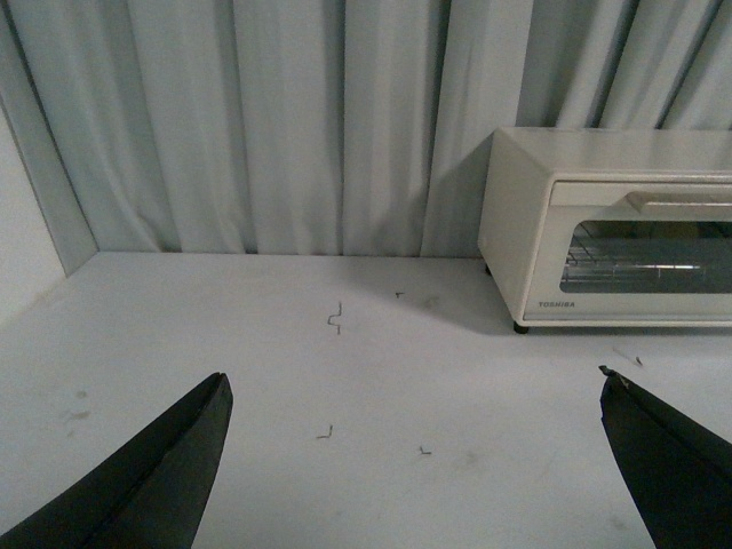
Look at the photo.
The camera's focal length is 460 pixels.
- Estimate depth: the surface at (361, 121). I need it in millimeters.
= 568
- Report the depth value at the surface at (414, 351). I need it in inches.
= 20.0
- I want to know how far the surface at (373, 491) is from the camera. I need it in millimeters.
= 361
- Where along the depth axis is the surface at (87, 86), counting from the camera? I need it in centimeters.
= 54.2
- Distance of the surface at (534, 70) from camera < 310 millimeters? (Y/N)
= N.
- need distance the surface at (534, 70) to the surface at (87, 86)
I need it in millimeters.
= 542
